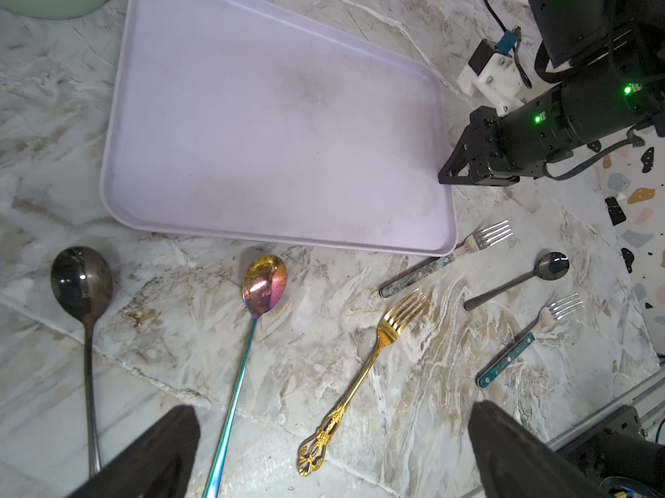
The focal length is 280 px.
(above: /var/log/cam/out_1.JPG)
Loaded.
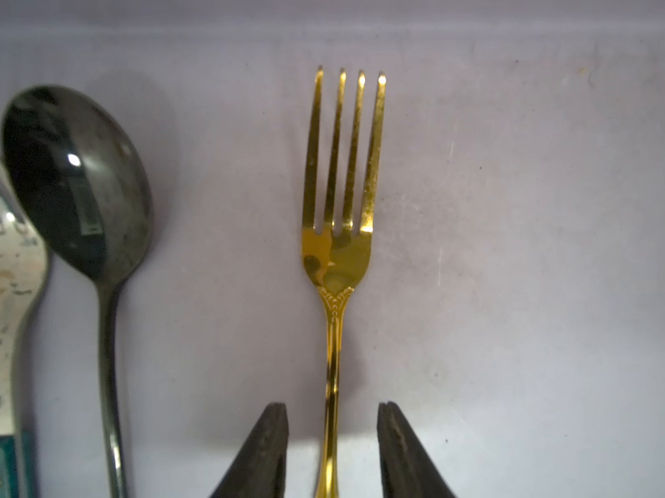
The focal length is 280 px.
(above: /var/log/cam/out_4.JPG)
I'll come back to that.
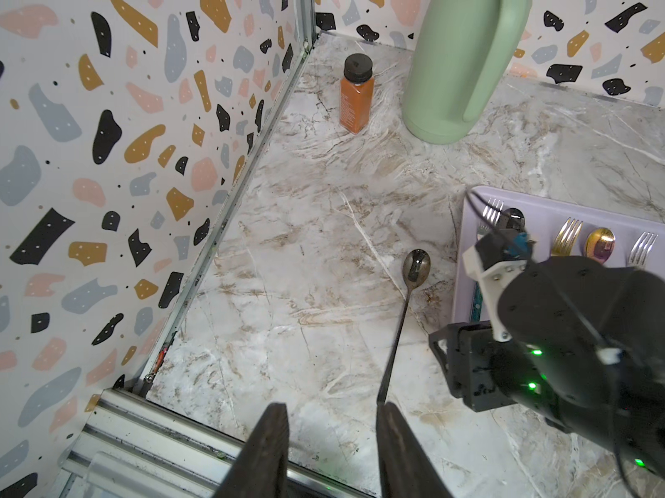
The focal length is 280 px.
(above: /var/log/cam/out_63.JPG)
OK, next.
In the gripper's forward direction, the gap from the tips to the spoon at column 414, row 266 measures twenty-nine centimetres.
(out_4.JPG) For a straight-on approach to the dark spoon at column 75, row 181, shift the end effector seven centimetres to the left and seven centimetres up.
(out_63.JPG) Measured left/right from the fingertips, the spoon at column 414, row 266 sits eleven centimetres to the right.
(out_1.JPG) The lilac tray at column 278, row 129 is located twenty-nine centimetres from the end effector's fingertips.
